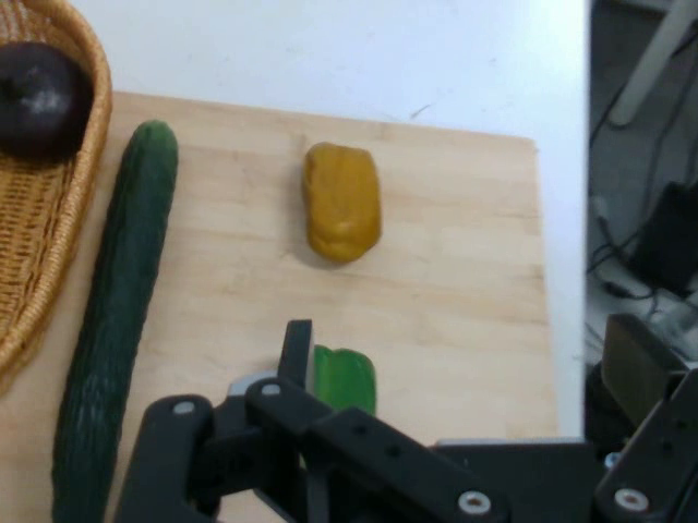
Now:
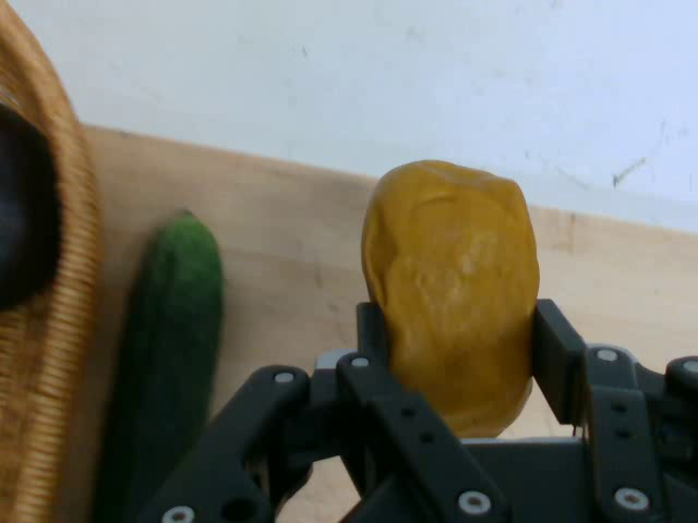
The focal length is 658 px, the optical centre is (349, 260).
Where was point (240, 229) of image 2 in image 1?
[188, 135]
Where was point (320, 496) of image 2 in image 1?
[239, 265]
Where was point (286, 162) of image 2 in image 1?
[215, 102]
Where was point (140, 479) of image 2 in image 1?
[133, 227]
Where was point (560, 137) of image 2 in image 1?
[377, 92]
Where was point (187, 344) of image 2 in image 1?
[158, 169]
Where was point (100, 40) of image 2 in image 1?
[106, 53]
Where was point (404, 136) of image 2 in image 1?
[285, 94]
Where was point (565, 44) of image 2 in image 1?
[377, 48]
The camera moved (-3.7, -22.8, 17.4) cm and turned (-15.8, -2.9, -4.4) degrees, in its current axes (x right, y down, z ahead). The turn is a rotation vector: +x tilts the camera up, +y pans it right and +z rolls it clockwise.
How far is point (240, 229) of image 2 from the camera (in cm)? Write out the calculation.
Match in image 1: (188, 135)
Lens distortion: small
Corrected for the turn = (188, 135) rotated by (15.8, 2.9, 4.4) degrees = (227, -78)
Parallax in y = -78 - 229 = -307 px
Pixels from centre = -78 - 260 = -338 px
Depth = (focal length * move down - pixels from centre * move ahead) / parallax = (658 * (-22.8) - (-338) * 17.4) / (-307) = (-15002.4 - (-5881.2)) / (-307) = -9121.2 / (-307) = 29.7 cm
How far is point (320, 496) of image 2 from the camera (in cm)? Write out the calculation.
Match in image 1: (239, 265)
Lens distortion: small
Corrected for the turn = (239, 265) rotated by (15.8, 2.9, 4.4) degrees = (277, 72)
Parallax in y = 72 - 496 = -424 px
Pixels from centre = 72 - 260 = -188 px
Depth = (focal length * move down - pixels from centre * move ahead) / parallax = (658 * (-22.8) - (-188) * 17.4) / (-424) = (-15002.4 - (-3271.2)) / (-424) = -11731.2 / (-424) = 27.7 cm
